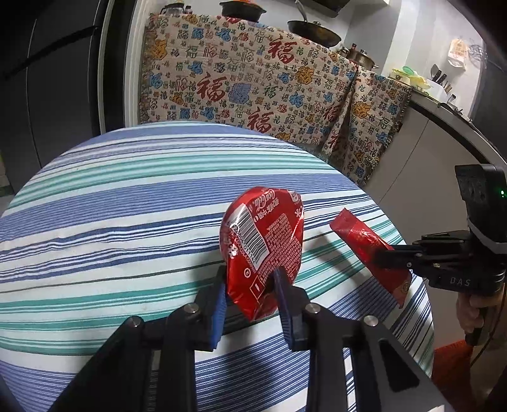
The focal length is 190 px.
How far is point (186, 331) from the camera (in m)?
0.06
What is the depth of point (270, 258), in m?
0.12
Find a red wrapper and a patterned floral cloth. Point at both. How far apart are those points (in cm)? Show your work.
Red wrapper: at (261, 229), depth ≈ 12.0 cm
Patterned floral cloth: at (254, 76), depth ≈ 63.9 cm
Gap across the image ≈ 59.3 cm
Depth gap = 63.9 - 12.0 = 51.9 cm
Distance = √(gap across the image² + depth gap²) = √(59.3² + 51.9²) = 78.8 cm
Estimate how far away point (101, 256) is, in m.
0.13
